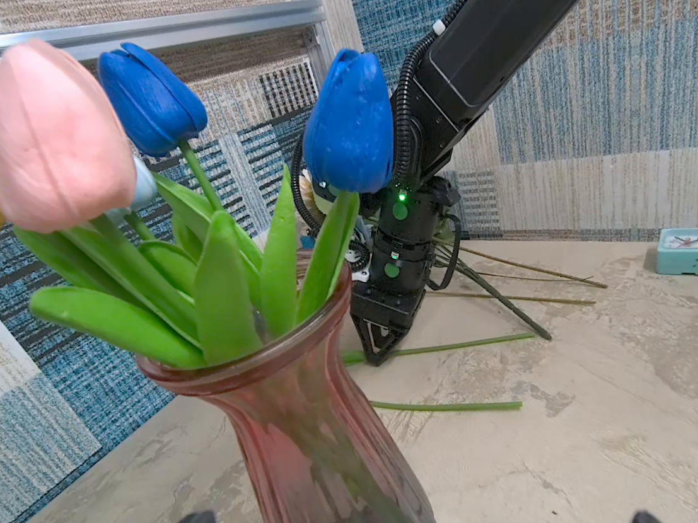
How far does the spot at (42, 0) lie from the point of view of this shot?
~52.6 cm
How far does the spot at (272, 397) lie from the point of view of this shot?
~18.1 cm
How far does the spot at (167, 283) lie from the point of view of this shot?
~16.4 cm
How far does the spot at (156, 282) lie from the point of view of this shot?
~16.2 cm
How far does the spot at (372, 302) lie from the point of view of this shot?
~42.9 cm
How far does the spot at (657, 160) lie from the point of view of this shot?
~53.7 cm
